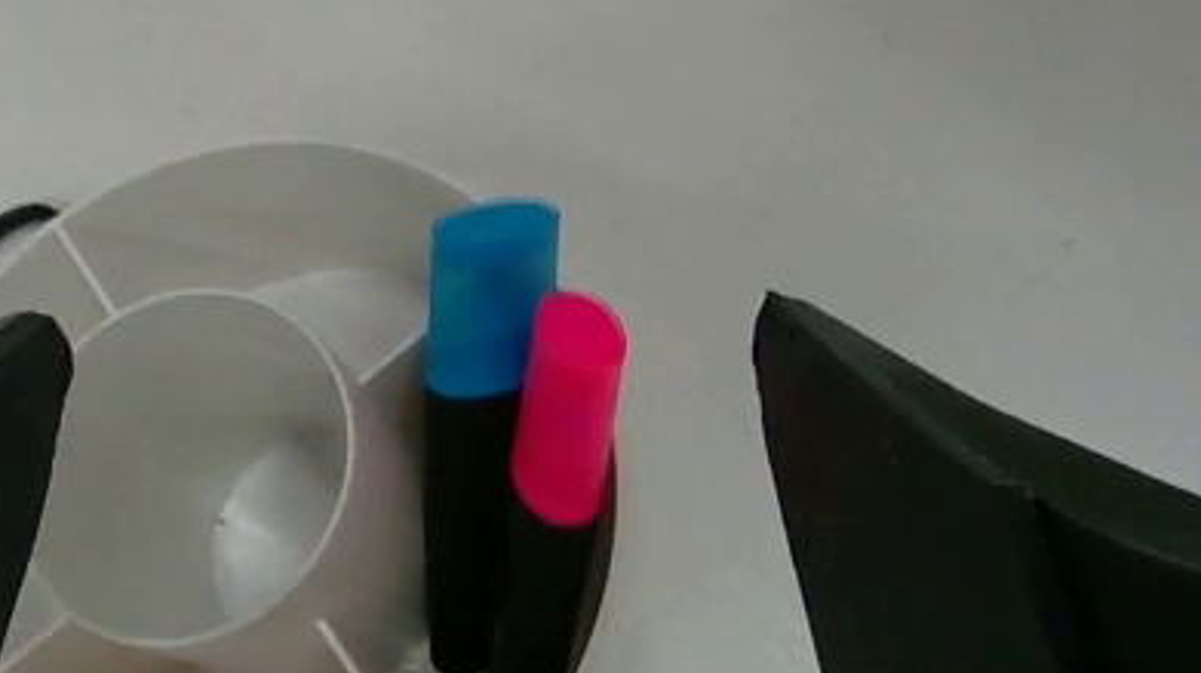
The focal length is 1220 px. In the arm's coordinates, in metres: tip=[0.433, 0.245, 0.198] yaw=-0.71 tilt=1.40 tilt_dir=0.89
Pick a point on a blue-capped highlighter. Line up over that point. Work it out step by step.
Blue-capped highlighter: pixel (496, 247)
Going straight down, the gripper lands at: (500, 504)
Gap right in the picture ≈ 0.004 m
Gap up in the picture ≈ 0.040 m
Picture right, in the arm's axes = (cos(yaw), sin(yaw)) = (cos(-0.71), sin(-0.71)) = (0.758, -0.652)
Picture up, in the arm's axes = (-sin(yaw), cos(yaw)) = (0.652, 0.758)
Move = gap right × picture right + gap up × picture up = 0.004 × (0.758, -0.652) + 0.040 × (0.652, 0.758) = (0.029, 0.028) m
Target = tip + move = (0.433, 0.245) + (0.029, 0.028) = (0.462, 0.273) m
Length of the move = √(0.029² + 0.028²) = 0.040 m
Lined up already (within 0.02 m)? 0.040 ≥ 0.02, so no
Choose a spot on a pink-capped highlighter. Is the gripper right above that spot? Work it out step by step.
Pink-capped highlighter: pixel (563, 447)
Going straight down, the gripper lands at: (500, 504)
Gap right in the picture ≈ 0.013 m
Gap up in the picture ≈ 0.005 m
Picture right, in the arm's axes = (cos(yaw), sin(yaw)) = (cos(-0.71), sin(-0.71)) = (0.758, -0.652)
Picture up, in the arm's axes = (-sin(yaw), cos(yaw)) = (0.652, 0.758)
Move = gap right × picture right + gap up × picture up = 0.013 × (0.758, -0.652) + 0.005 × (0.652, 0.758) = (0.013, -0.005) m
Target = tip + move = (0.433, 0.245) + (0.013, -0.005) = (0.446, 0.240) m
Length of the move = √(0.013² + (-0.005)²) = 0.014 m
Lined up (within 0.02 m)? 0.014 < 0.02, so yes
